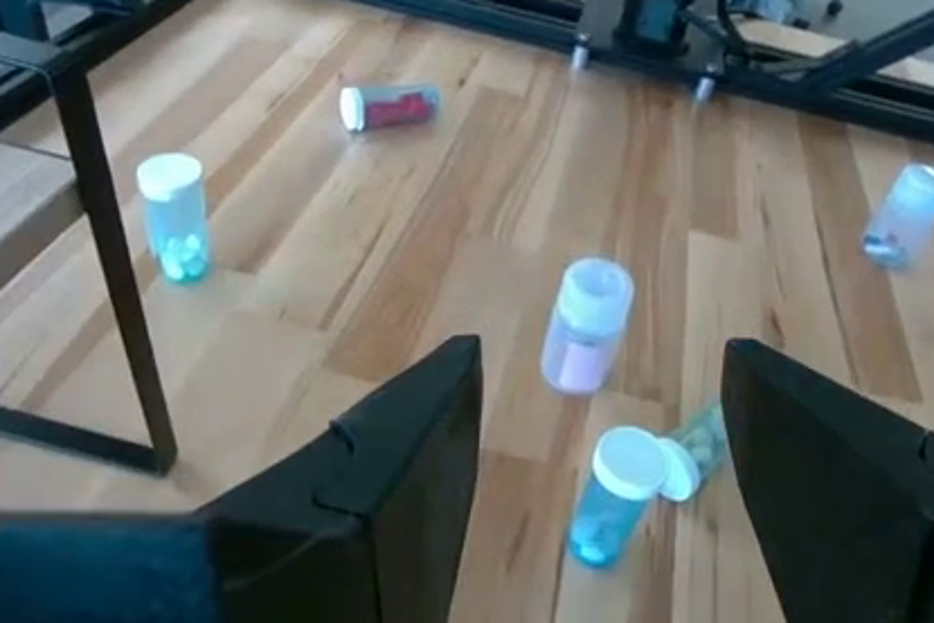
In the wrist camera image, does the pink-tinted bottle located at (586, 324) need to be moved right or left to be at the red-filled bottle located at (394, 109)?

Left

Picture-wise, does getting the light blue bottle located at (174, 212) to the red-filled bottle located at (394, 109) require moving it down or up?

Up

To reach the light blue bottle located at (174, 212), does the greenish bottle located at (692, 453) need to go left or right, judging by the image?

Left

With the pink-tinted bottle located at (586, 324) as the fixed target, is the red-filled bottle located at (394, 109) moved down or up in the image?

Down

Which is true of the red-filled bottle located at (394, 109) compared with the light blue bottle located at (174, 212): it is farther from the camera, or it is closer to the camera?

Farther

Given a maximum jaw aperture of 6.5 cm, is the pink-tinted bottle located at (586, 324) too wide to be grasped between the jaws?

No

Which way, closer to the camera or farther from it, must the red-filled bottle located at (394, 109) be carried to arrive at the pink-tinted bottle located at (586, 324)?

Closer

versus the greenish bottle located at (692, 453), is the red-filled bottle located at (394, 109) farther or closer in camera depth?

Farther

